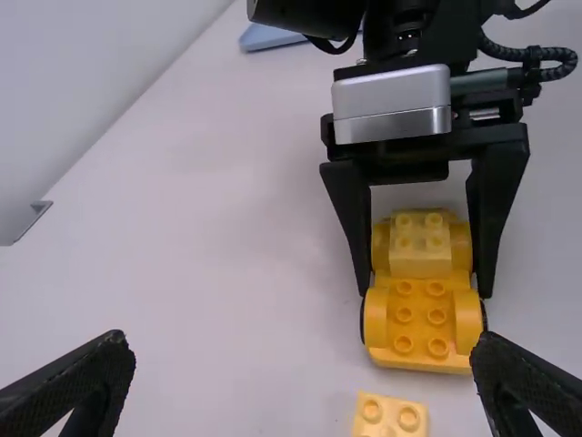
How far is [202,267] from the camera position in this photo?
27.9cm

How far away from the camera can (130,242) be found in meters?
0.324

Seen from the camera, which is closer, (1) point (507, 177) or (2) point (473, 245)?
(1) point (507, 177)

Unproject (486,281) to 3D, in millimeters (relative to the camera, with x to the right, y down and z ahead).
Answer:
(99, 31, 185)

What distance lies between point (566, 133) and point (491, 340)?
0.260 metres

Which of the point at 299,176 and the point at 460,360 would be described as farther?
the point at 299,176

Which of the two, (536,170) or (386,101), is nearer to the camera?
(386,101)

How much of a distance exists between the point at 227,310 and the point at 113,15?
1.791ft

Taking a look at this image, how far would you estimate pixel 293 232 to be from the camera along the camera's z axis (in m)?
0.278

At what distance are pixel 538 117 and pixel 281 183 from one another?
221 millimetres

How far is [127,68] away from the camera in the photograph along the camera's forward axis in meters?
0.575

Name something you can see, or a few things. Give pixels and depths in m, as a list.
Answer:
- light yellow brick (419, 246): 0.192 m
- loose brick (386, 417): 0.158 m

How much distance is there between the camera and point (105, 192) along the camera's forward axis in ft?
1.306

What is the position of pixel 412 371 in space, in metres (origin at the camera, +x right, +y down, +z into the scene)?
(0.060, 0.079, 0.187)

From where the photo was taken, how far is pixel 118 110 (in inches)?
22.07

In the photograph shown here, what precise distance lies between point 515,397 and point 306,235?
0.200 metres

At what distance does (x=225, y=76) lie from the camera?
1.730 ft

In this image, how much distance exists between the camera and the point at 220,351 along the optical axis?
226 mm
